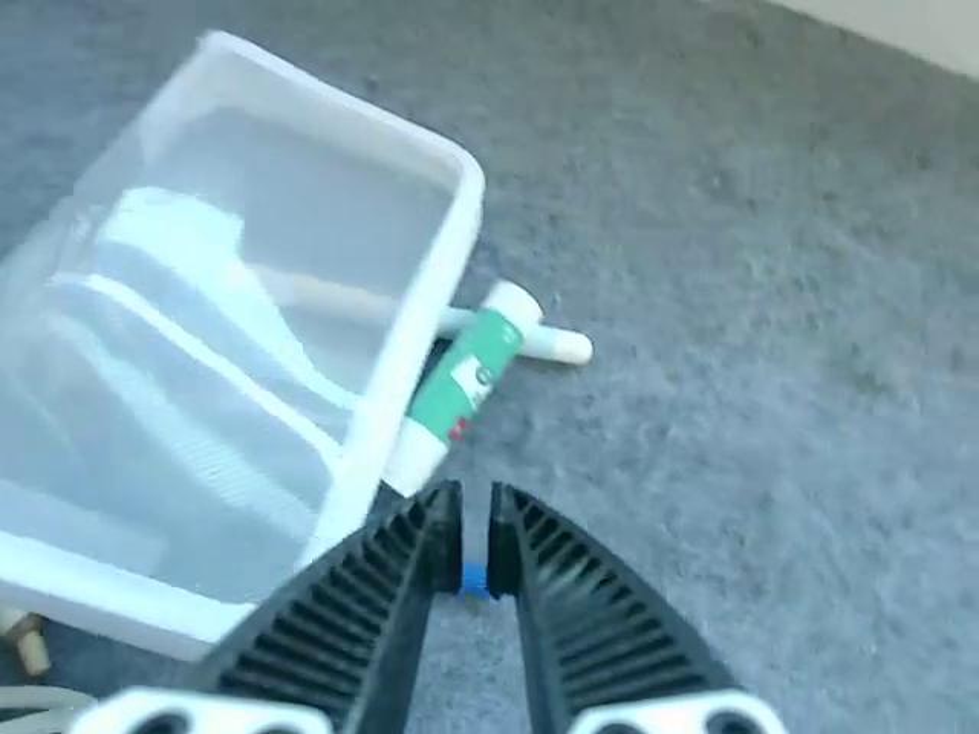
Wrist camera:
Q: Can the hand, opened 0.3 inches, get around the green-and-white glue stick?
A: no
Q: What's the distance from my viewpoint to the green-and-white glue stick?
A: 9.0 inches
Q: Please estimate the real-world length of the green-and-white glue stick, taking its longest visible dimension.
A: 3.3 inches
